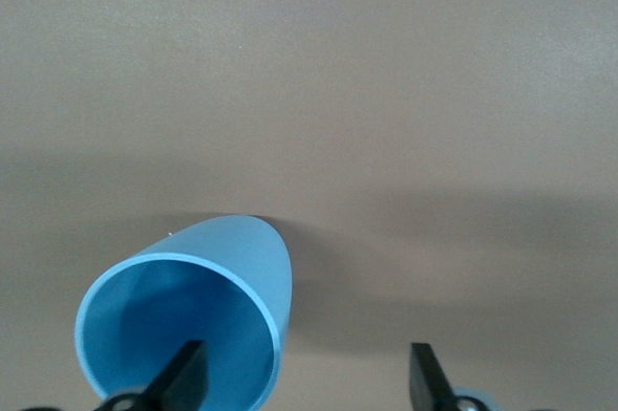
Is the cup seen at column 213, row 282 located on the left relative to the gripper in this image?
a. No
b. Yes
b. Yes
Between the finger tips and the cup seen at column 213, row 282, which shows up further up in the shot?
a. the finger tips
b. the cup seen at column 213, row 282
b. the cup seen at column 213, row 282
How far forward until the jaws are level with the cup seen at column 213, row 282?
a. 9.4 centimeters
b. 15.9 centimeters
a. 9.4 centimeters
